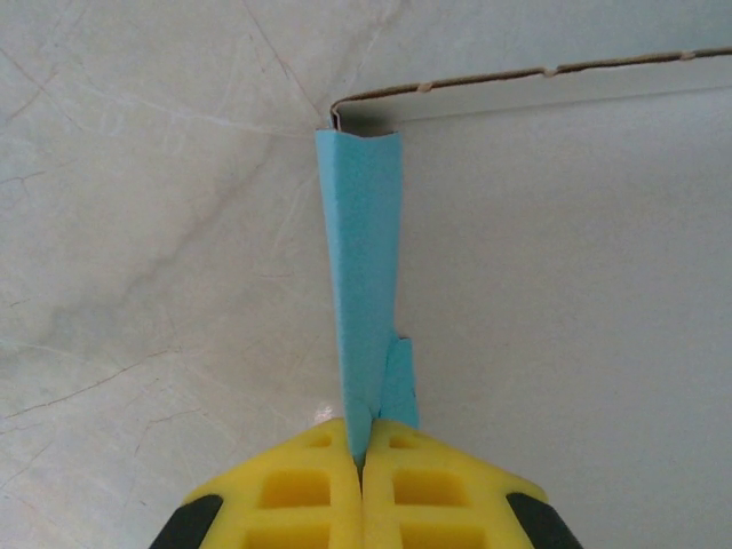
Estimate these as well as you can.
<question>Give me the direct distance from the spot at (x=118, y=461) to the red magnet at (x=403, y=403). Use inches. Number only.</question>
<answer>not visible</answer>
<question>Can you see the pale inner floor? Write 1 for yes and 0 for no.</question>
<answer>1</answer>
